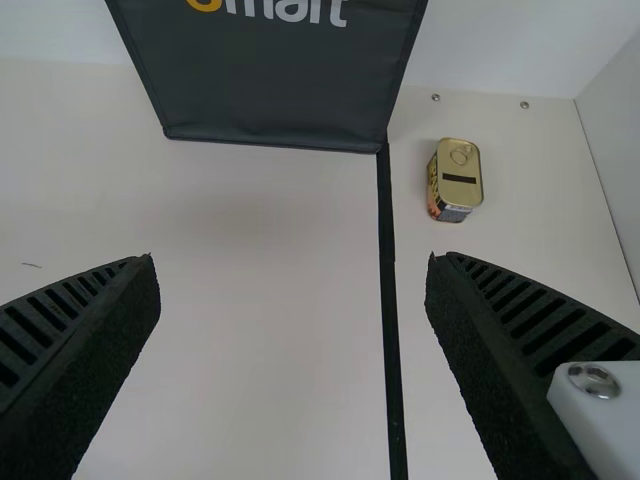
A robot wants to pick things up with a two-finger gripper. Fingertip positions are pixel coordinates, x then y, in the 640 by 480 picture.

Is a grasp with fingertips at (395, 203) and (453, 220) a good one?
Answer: No

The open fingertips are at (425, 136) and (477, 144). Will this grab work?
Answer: No

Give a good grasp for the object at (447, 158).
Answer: [[421, 195], [478, 212]]

